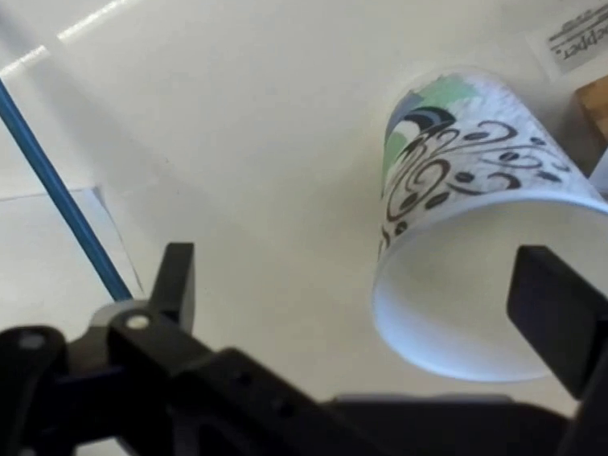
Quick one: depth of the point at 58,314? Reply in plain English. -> Approximately 39 cm.
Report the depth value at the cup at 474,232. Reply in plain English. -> I'd estimate 21 cm.
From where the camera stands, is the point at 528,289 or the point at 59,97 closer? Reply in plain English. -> The closer one is the point at 528,289.
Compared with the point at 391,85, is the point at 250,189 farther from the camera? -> yes
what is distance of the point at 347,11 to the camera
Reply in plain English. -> It's 26 cm away.
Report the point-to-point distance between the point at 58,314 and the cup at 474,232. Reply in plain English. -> Best guess: 30 cm.
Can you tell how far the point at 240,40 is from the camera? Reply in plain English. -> 26 cm.
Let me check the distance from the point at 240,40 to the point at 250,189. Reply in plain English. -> Looks like 9 cm.
